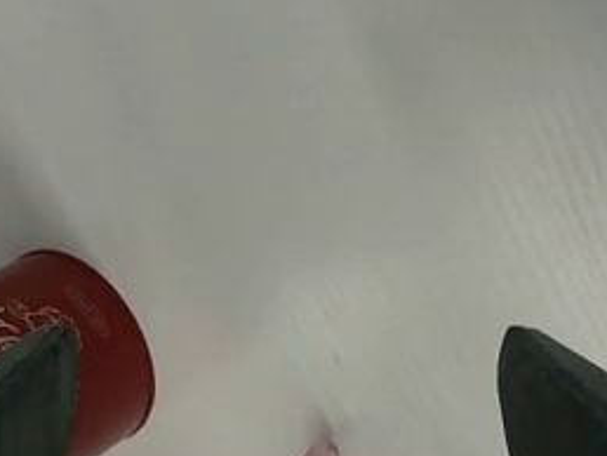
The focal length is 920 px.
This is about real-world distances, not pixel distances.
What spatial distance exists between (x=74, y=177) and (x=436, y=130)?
0.15m

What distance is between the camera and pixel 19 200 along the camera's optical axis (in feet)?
1.19

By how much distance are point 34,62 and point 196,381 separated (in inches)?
5.15

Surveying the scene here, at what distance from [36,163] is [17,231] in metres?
0.04

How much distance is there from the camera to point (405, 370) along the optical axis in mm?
286

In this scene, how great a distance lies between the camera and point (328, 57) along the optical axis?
0.863 ft

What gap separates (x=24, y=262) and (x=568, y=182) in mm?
216

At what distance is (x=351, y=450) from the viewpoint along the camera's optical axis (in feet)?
1.02

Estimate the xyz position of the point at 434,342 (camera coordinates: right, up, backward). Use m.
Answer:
(0.039, -0.034, -0.276)

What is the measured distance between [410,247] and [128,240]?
0.12 meters

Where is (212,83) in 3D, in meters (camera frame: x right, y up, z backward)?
(-0.028, 0.045, -0.290)

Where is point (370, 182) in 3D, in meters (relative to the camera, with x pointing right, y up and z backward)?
(0.019, 0.013, -0.270)

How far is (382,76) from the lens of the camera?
25.5 cm

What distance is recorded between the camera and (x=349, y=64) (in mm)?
260

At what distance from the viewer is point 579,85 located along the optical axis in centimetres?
22.6

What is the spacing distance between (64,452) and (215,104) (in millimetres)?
165

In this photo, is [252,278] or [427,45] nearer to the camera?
[427,45]

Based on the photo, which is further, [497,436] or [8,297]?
[8,297]

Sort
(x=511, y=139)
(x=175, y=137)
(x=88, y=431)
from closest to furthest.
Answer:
1. (x=511, y=139)
2. (x=175, y=137)
3. (x=88, y=431)

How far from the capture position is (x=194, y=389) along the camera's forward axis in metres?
0.34

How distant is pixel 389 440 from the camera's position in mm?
300

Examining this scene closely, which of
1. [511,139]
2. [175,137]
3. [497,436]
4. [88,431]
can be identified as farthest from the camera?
[88,431]

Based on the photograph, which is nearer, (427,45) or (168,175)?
(427,45)
